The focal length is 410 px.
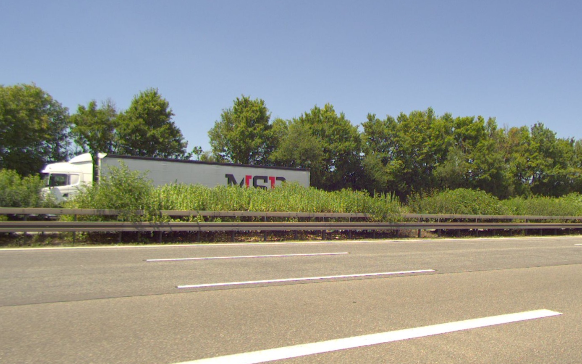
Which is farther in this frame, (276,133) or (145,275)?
(276,133)

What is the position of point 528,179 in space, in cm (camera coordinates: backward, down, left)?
(-6422, -42, -3851)

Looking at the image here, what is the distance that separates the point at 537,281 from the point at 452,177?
4897 cm

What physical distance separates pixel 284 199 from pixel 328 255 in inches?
248

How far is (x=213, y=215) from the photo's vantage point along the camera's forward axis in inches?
625

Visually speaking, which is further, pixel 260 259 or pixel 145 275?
pixel 260 259

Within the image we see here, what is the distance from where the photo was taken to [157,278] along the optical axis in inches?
308

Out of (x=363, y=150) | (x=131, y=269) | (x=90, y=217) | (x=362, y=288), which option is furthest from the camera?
(x=363, y=150)

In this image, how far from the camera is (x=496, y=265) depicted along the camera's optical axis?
1025 cm

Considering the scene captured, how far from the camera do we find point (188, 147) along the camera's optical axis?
42024 millimetres

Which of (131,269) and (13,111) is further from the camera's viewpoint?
(13,111)

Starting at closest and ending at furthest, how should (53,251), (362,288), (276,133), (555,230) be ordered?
(362,288), (53,251), (555,230), (276,133)

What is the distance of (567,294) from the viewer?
686 centimetres

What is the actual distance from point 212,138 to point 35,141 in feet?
49.2

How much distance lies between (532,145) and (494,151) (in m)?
9.36

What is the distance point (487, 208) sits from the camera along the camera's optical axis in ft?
72.1

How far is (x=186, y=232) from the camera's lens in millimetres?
16876

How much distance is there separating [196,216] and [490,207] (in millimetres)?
15933

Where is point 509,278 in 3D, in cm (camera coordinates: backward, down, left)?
(-820, 193, -455)

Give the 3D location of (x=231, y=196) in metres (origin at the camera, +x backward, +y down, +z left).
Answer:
(-17.32, 0.61, 2.42)

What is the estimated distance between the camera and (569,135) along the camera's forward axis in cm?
6435

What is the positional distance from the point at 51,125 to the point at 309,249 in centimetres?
3059

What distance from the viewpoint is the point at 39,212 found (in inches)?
589
